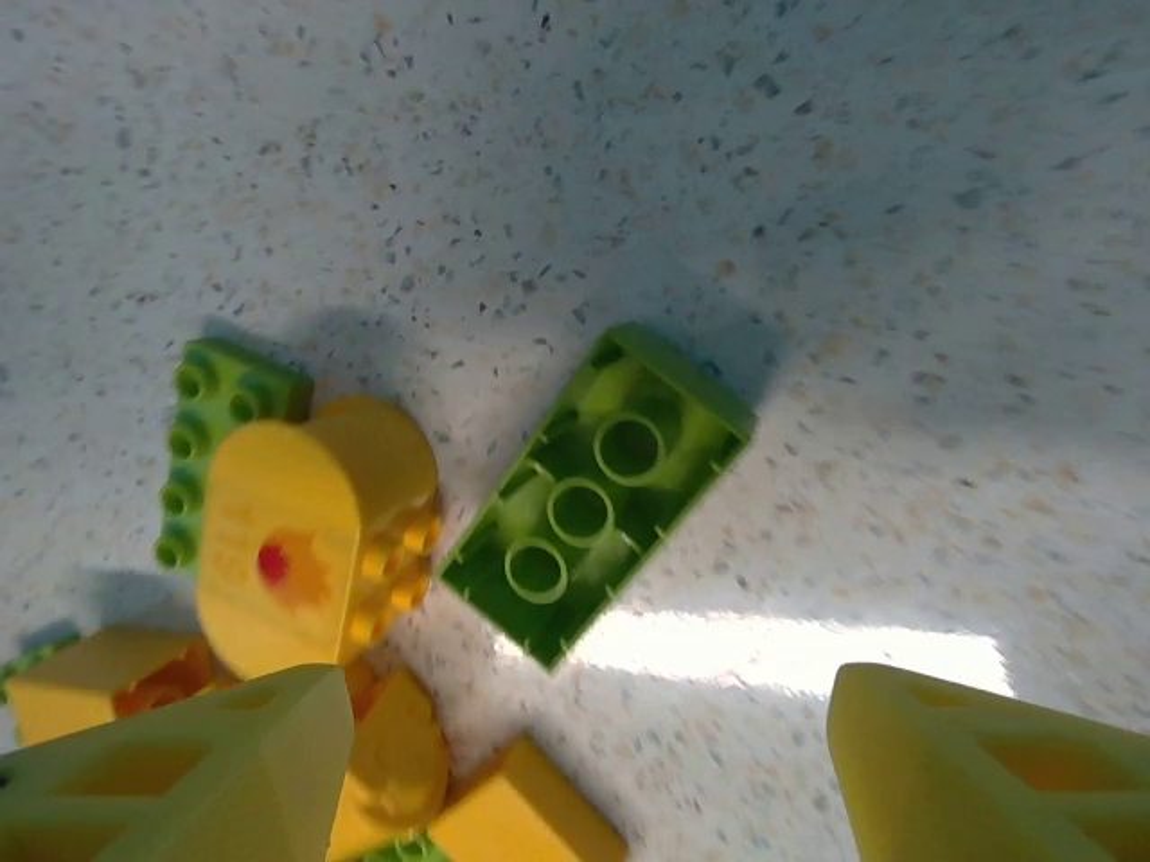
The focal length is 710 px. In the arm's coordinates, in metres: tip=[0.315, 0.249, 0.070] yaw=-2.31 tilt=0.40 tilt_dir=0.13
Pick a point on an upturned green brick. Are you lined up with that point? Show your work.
Upturned green brick: pixel (597, 494)
Spot straight below the gripper: (676, 542)
Gap right in the image ≈ -0.013 m
Gap up in the image ≈ 0.014 m
Image right, in the arm's axes = (cos(yaw), sin(yaw)) = (cos(-2.31), sin(-2.31)) = (-0.674, -0.739)
Image up, in the arm's axes = (-sin(yaw), cos(yaw)) = (0.739, -0.674)
Move = gap right × image right + gap up × image up = -0.013 × (-0.674, -0.739) + 0.014 × (0.739, -0.674) = (0.019, 0.000) m
Target = tip + move = (0.315, 0.249) + (0.019, 0.000) = (0.334, 0.249) m
Distance to move = √(0.019² + 0.000²) = 0.019 m
Lined up (within 0.02 m)? 0.019 < 0.02, so yes
